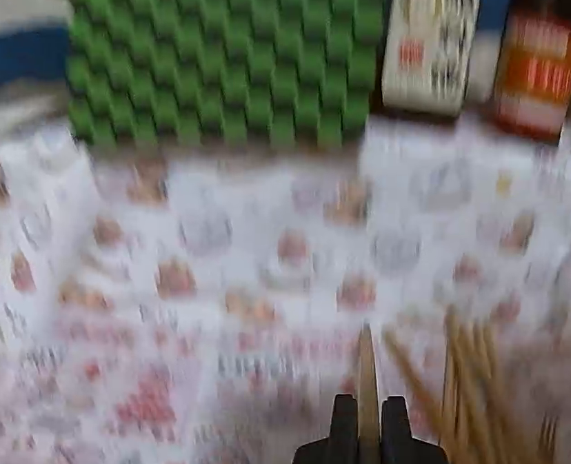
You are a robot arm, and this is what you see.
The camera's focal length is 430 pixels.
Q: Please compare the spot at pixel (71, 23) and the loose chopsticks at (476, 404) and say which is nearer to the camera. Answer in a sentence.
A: Comparing how far the spot at pixel (71, 23) and the loose chopsticks at (476, 404) are from the camera, the nearer is the spot at pixel (71, 23).
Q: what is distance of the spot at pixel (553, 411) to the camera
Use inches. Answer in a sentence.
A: Along the camera's viewing axis, the spot at pixel (553, 411) is 8.7 in out.
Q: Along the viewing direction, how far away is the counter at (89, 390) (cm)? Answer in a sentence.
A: The z-distance from the camera to the counter at (89, 390) is 24.1 cm.
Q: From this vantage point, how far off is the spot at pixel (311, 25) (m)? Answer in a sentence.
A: The spot at pixel (311, 25) lies at roughly 0.202 m from the camera.
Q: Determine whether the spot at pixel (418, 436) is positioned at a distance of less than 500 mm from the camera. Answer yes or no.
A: yes
